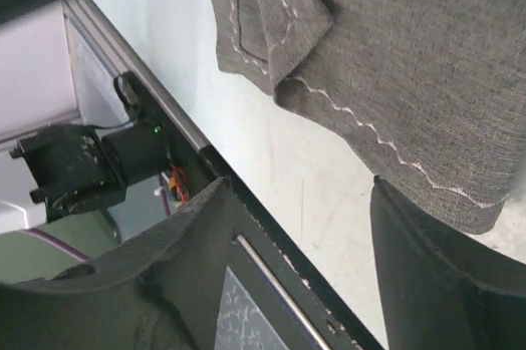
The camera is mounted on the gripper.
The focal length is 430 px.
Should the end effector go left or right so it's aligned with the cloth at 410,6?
right
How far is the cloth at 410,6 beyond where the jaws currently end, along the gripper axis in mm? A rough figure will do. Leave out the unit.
100
